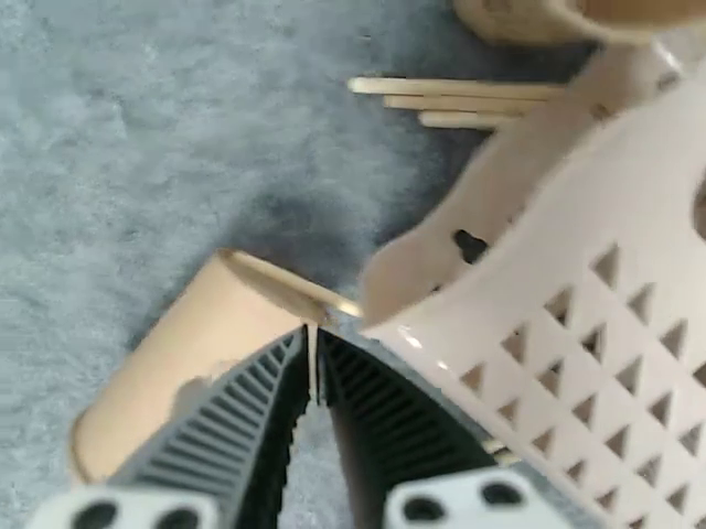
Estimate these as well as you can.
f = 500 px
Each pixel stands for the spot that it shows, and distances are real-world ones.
How far are the spot at column 313, row 424 and the spot at column 194, row 477 from each other? A rough figure will do. Use a full sentence.
The 3D distance between the spot at column 313, row 424 and the spot at column 194, row 477 comes to 16 centimetres.
Quick one: the spot at column 391, row 468 or the spot at column 192, row 142, which is farther out from the camera? Use a full sentence.
Seen from the camera, of the spot at column 192, row 142 and the spot at column 391, row 468 the further one is the spot at column 192, row 142.
How far from the camera would you say the spot at column 64, row 303 is? A rough figure will do. Use a full sentence.
The spot at column 64, row 303 is at a depth of 22 centimetres.
Find the depth of the spot at column 481, row 99. A rough figure will do. Use a full sentence.
The distance from the camera to the spot at column 481, row 99 is 19 centimetres.
Roughly how far is the spot at column 64, row 303 from the spot at column 391, row 468 in the actual scene? A rough figure will do. Use a full sentence.
The distance separating the spot at column 64, row 303 and the spot at column 391, row 468 is roughly 19 centimetres.
Kindly provide the distance between the spot at column 512, row 400 and the spot at column 192, row 142. A rough figure will do. Use a full sentence.
The real-world distance between the spot at column 512, row 400 and the spot at column 192, row 142 is approximately 15 centimetres.
